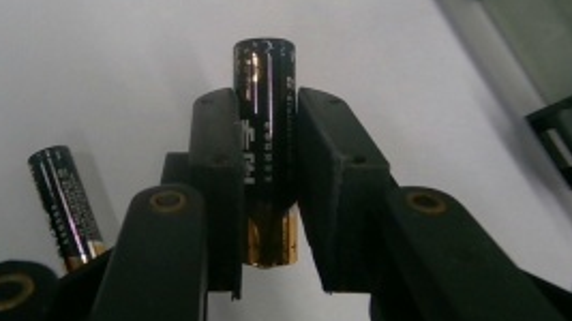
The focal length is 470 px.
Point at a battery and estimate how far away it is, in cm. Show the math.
Position in the image: (61, 189)
Edges: (47, 214), (85, 200)
Size in pixels = sqrt((85 - 47)**2 + (214 - 200)**2) = 40 px
Actual size ~ 1.2 cm
Depth = focal length * actual size / size in pixels = 470 * 1.2 / 40 = 14.1 cm
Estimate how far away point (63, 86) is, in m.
0.17
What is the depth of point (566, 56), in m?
0.14
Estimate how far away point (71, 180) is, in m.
0.15
